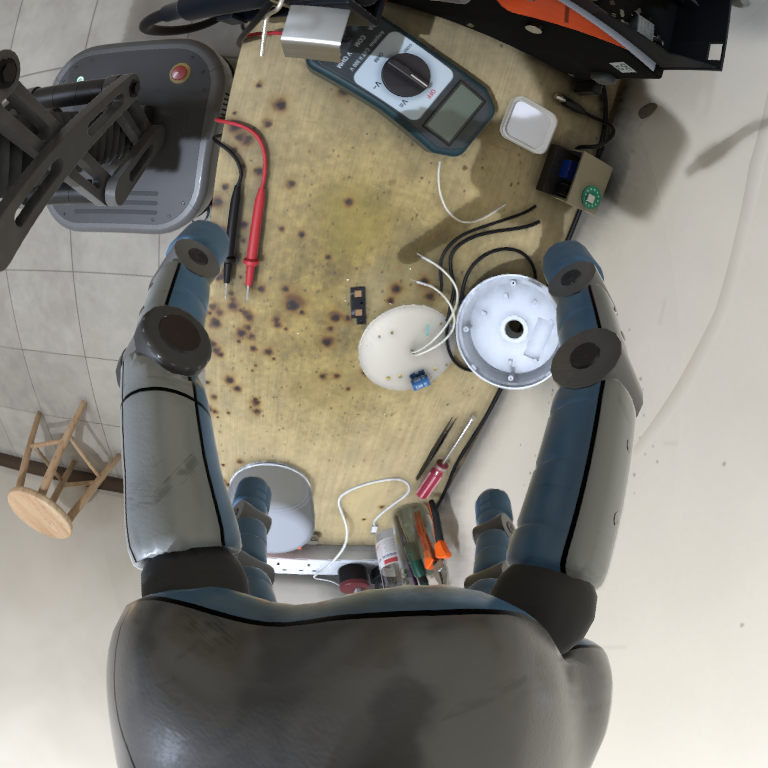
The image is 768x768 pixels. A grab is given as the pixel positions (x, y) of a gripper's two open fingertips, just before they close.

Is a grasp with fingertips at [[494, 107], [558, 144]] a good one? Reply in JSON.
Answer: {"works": false, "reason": "blocked"}

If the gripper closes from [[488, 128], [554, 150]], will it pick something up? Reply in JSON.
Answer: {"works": false, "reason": "blocked"}

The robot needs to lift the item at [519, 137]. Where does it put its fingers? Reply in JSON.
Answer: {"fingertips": [[519, 158], [534, 91]]}

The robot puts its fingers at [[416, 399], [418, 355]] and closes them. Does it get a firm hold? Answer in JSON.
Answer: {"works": true}

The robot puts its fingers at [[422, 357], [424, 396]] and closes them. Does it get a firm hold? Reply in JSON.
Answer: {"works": true}

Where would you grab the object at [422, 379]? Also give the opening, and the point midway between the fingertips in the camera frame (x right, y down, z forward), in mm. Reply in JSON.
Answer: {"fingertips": [[420, 391], [421, 364]], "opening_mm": 36, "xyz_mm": [40, -6, 403]}

